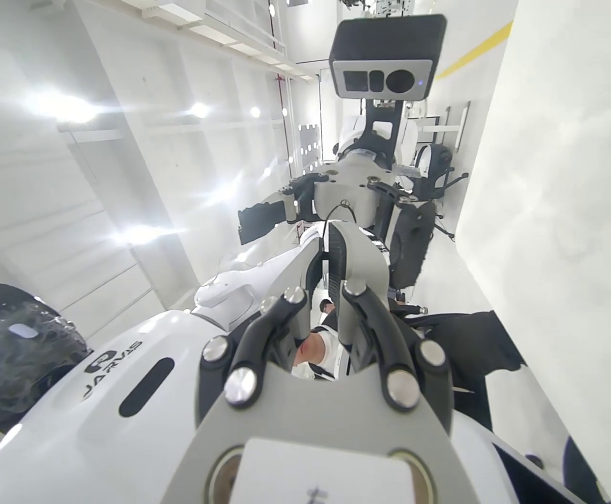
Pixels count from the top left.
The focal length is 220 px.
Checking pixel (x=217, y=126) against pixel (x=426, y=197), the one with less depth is pixel (x=426, y=197).
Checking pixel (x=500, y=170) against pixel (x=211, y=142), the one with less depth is pixel (x=500, y=170).
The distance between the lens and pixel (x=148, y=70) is 337 centimetres.
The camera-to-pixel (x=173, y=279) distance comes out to 398 centimetres.
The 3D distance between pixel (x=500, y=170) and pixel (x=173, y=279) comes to 487 centimetres.
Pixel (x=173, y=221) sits 374 centimetres from the camera.
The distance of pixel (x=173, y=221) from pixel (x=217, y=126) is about 211 centimetres.
